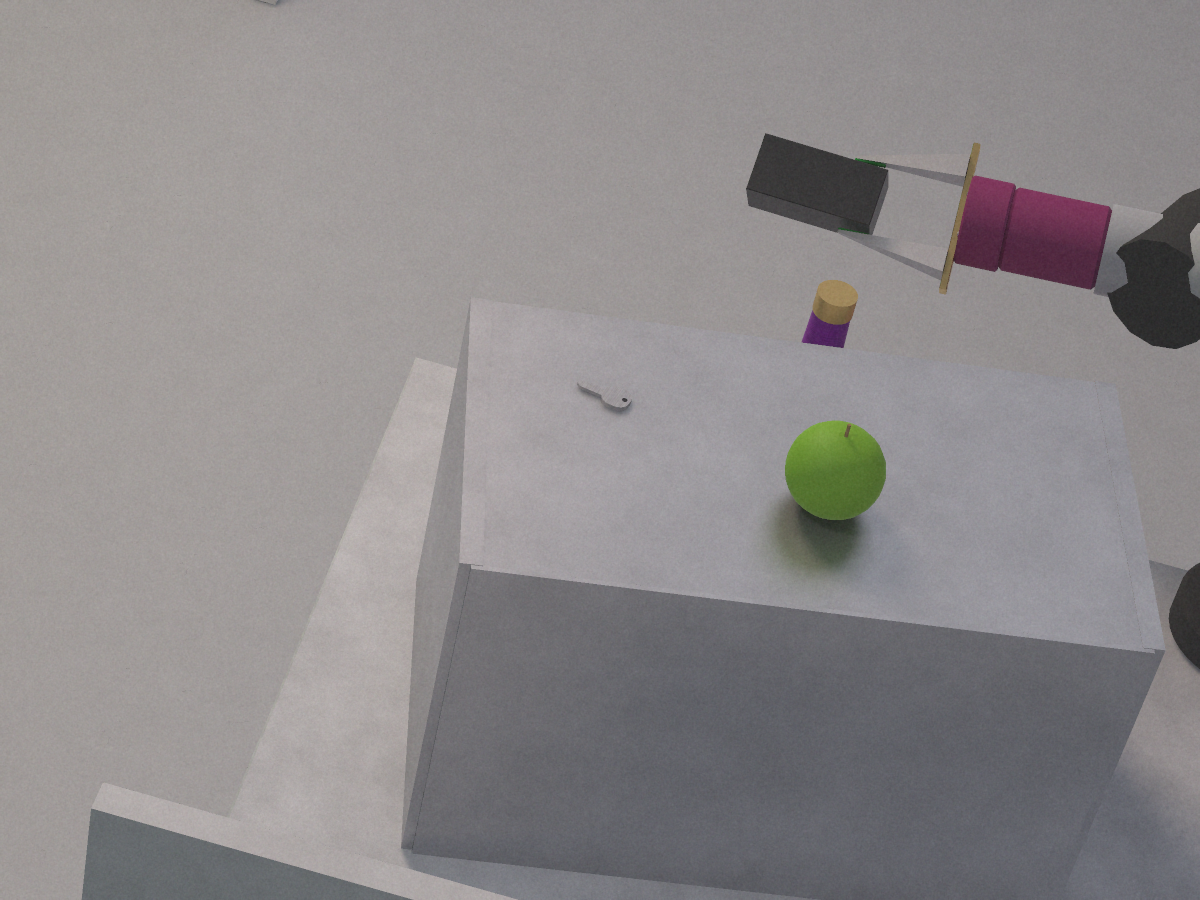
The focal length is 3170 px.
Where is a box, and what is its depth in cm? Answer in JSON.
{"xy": [816, 186], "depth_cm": 255.2}
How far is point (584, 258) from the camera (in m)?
4.058
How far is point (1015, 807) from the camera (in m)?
2.187
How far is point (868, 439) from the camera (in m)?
2.101
